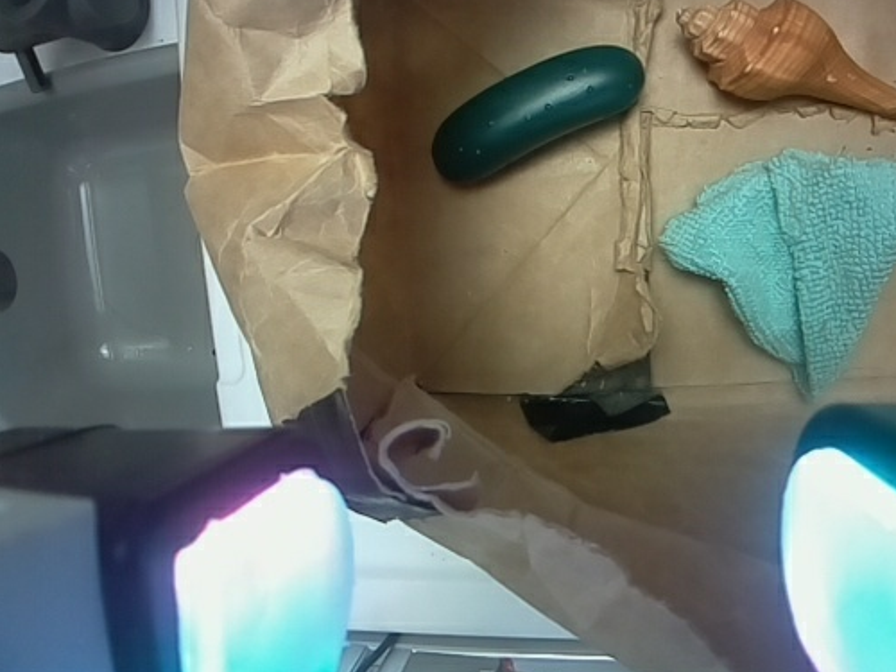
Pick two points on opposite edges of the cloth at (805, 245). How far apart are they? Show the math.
Physical size ≈ 6.2 cm
Opposite edges: (737, 316), (889, 159)
Size in the image = sqrt((889 - 737)^2 + (316 - 159)^2) = 219 px
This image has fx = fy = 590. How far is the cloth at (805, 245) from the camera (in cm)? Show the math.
Distance from the camera = focal length * physical size / size in the image = 590 * 6.2 / 219 = 16.7 cm
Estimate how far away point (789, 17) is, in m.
0.167
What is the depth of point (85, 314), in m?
0.289
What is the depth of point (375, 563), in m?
0.227
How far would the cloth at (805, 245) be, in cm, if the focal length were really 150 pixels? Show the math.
Distance from the camera = focal length * physical size / size in the image = 150 * 6.2 / 219 = 4.2 cm
